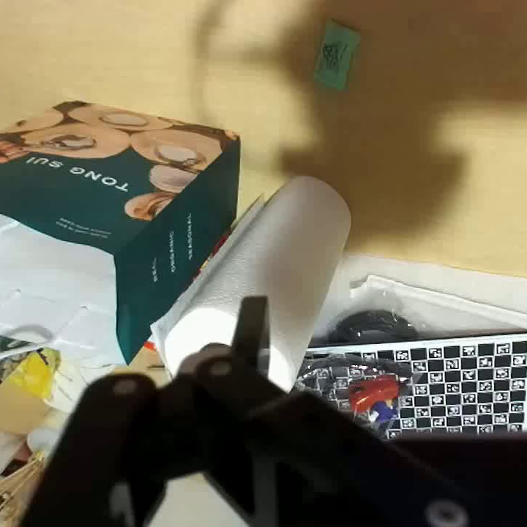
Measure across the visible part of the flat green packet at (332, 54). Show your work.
Actual span ≈ 3.7 cm
Opposite edges: (318, 50), (353, 61)
Span in the image = √((353 - 318)² + (61 - 50)²) = 37 px
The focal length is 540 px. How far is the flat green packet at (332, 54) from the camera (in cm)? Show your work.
Depth = focal length · actual span / span in the image = 540 · 3.7 / 37 = 54.0 cm
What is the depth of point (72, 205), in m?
0.407
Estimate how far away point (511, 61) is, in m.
0.509
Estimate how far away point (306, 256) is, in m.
0.465
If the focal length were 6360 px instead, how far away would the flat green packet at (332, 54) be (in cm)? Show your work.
Depth = focal length · actual span / span in the image = 6360 · 3.7 / 37 = 636.0 cm
